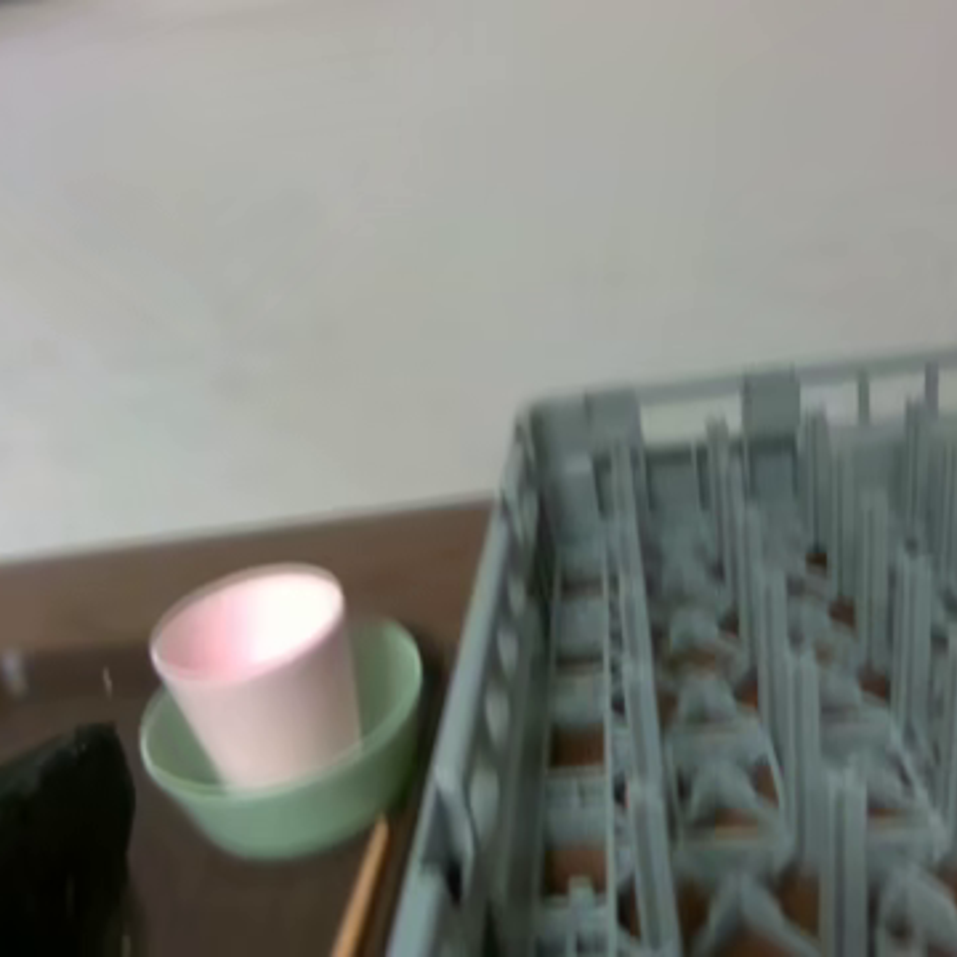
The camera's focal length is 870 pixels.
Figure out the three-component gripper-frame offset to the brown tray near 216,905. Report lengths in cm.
Left 12.5 cm, then down 21.7 cm, then forward 15.9 cm
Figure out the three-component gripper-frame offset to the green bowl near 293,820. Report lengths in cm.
Left 9.3 cm, then down 18.2 cm, then forward 16.9 cm
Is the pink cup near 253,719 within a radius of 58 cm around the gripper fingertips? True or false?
True
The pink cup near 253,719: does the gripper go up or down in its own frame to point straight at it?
Down
